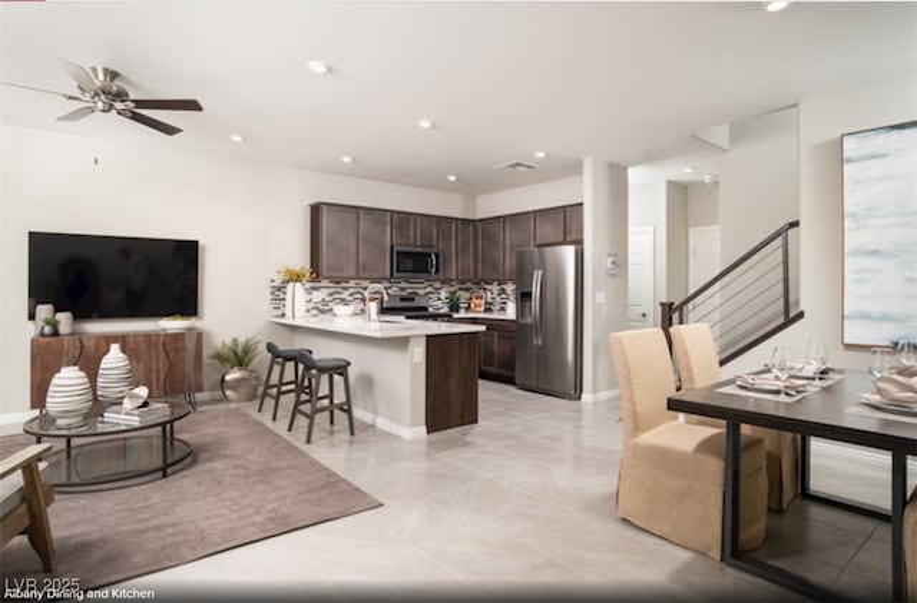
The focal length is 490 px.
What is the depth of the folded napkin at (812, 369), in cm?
265.3
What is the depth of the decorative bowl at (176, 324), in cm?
508.2
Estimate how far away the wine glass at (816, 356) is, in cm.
268.9
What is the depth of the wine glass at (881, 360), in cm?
226.8
